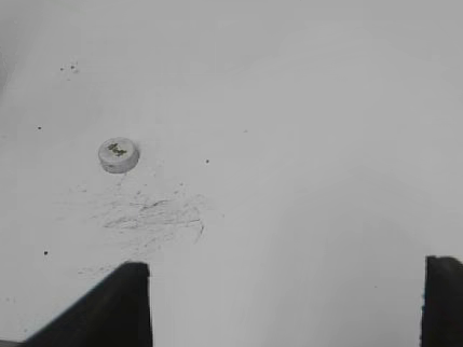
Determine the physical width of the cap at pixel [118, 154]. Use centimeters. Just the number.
3.0
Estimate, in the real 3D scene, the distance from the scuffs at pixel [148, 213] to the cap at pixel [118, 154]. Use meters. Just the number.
0.058
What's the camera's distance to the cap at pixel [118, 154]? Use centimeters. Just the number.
42.3
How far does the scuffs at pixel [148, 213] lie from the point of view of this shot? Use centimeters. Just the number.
40.5
